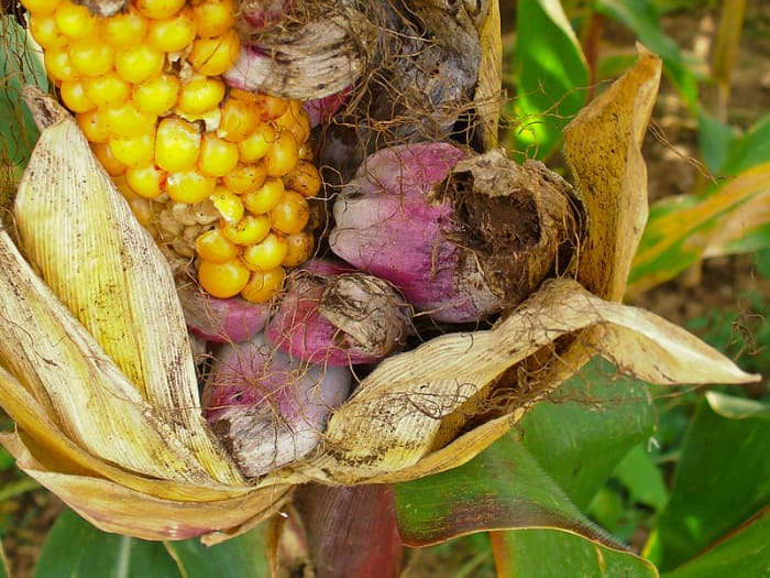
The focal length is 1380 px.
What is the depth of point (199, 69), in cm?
27.8
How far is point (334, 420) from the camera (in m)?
0.313
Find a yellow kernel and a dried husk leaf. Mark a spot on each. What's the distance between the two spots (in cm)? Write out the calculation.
Yellow kernel: at (176, 144), depth ≈ 28.5 cm
Dried husk leaf: at (110, 276), depth ≈ 29.8 cm
Offset across the image ≈ 3.2 cm
Depth offset = 29.8 - 28.5 = 1.3 cm
Distance = √(offset across the image² + depth offset²) = √(3.2² + 1.3²) = 3.5 cm
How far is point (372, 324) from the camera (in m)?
0.305
